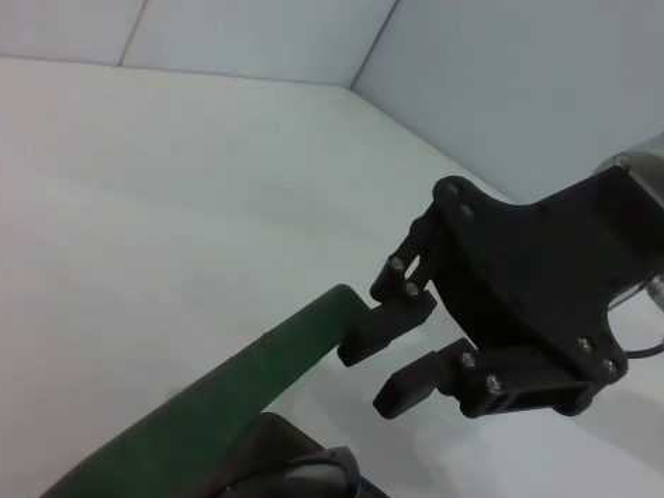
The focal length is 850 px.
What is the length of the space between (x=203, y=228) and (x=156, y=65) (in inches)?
9.20

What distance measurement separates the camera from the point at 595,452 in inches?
19.26

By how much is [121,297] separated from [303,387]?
0.091 meters

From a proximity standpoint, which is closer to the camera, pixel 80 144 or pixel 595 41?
pixel 80 144

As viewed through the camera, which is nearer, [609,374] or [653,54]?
[609,374]

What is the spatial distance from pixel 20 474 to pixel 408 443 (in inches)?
7.25

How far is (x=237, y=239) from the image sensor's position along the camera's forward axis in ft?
1.612

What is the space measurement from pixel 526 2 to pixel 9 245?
650 mm

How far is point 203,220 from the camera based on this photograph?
49.2 centimetres

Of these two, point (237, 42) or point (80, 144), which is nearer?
point (80, 144)

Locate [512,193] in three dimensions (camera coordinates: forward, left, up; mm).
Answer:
(900, -190, 59)

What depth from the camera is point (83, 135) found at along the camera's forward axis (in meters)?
0.508

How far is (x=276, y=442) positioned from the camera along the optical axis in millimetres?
323

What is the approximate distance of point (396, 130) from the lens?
0.914 m

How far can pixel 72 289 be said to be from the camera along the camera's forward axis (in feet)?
1.215

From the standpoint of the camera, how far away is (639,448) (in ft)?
1.715

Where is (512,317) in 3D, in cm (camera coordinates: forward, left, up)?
(28.1, -5.9, -2.2)

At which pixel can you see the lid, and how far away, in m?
(239,380), 0.218 m
